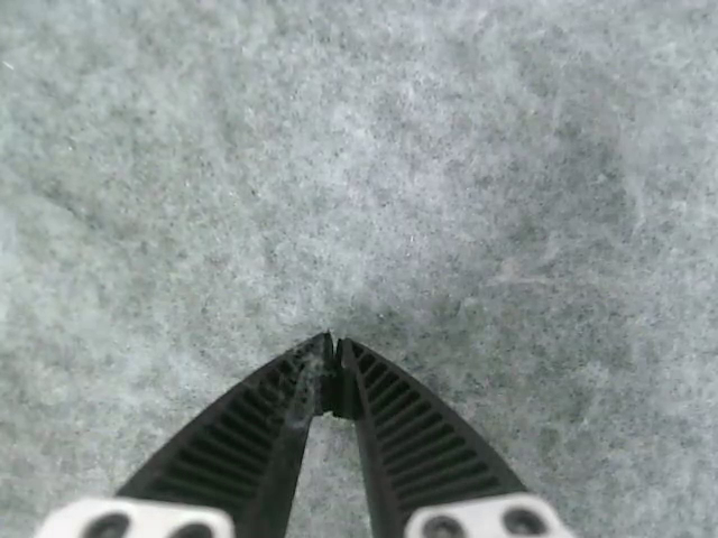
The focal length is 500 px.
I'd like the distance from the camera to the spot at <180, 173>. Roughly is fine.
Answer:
Approx. 14 cm.
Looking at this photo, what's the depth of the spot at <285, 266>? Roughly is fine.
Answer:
Approx. 15 cm.
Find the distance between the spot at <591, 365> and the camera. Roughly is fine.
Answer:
Approx. 16 cm.
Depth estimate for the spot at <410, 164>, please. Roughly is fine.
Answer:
Approx. 15 cm.
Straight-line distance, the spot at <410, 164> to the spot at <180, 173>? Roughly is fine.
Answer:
Approx. 7 cm.
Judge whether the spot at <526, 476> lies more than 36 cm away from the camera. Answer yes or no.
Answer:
No.
